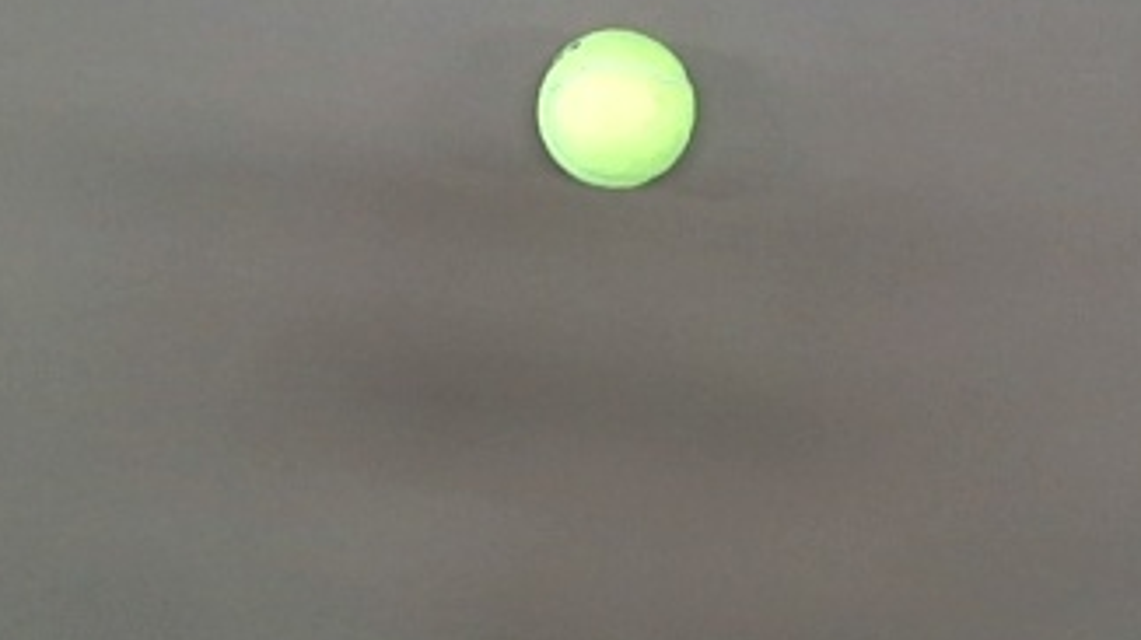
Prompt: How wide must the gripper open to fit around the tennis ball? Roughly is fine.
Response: 6 centimeters

